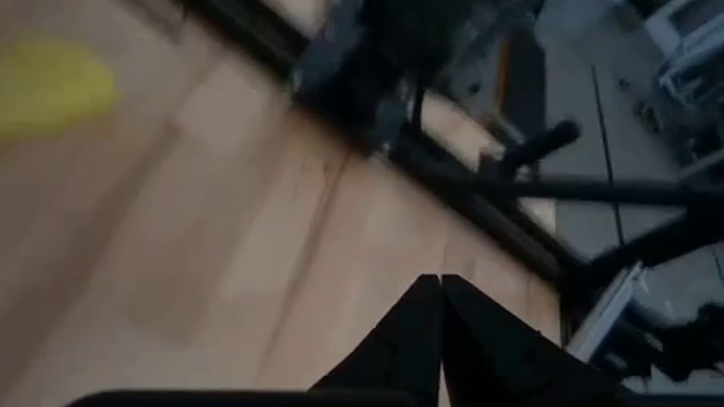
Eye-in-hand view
### Camera-wise, the spot at pixel (238, 48) or the spot at pixel (645, 221), which is closer?
The spot at pixel (238, 48) is nearer.

### The spot at pixel (91, 230) or the spot at pixel (391, 212): which one is farther away from the camera?
The spot at pixel (391, 212).

### whats closer to the camera the spot at pixel (708, 112) or the spot at pixel (284, 313)
The closer one is the spot at pixel (284, 313).

